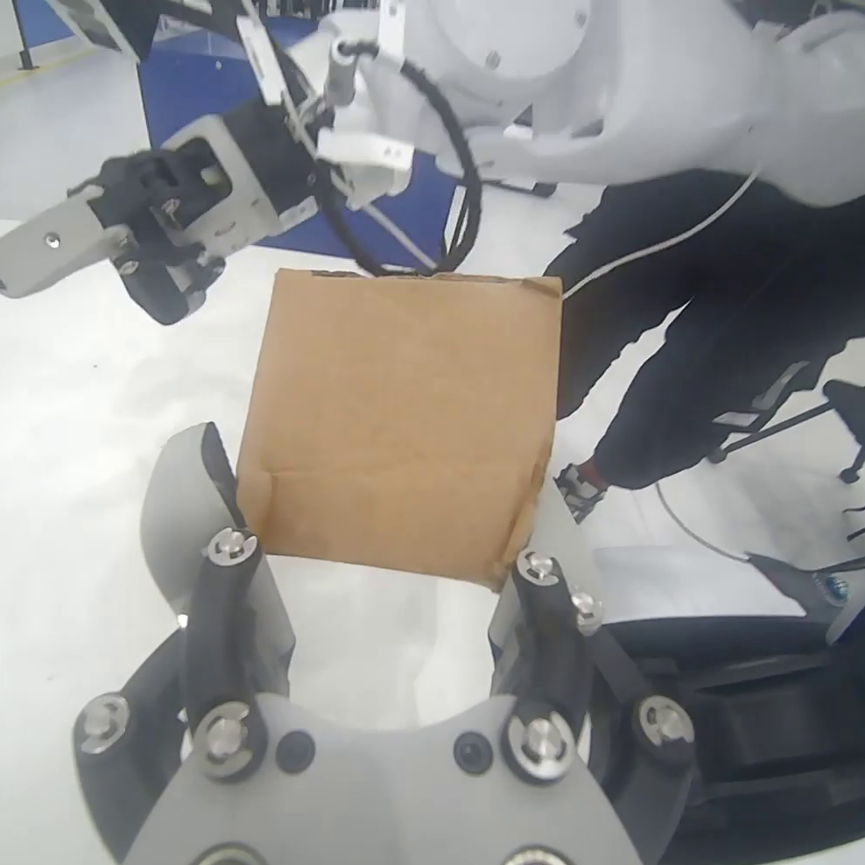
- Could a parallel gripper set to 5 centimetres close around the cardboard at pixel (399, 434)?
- No
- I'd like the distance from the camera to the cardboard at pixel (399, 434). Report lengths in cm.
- 10.8 centimetres
